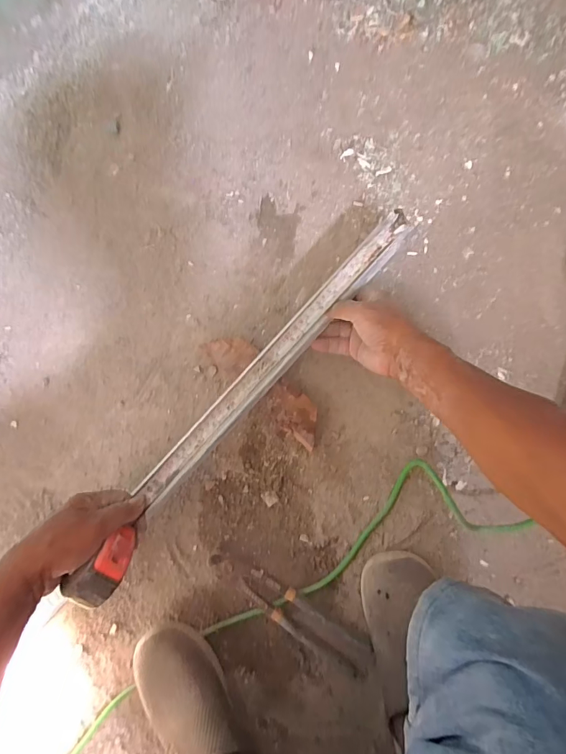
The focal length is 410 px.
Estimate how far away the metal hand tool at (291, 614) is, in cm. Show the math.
Edges: (214, 554), (371, 669)
True span across the line of sight ≈ 24.3 cm
Span in the image = √((371 − 214)² + (669 − 554)²) = 195 px
Distance from the camera = focal length × true span / span in the image = 410 × 24.3 / 195 = 51.1 cm
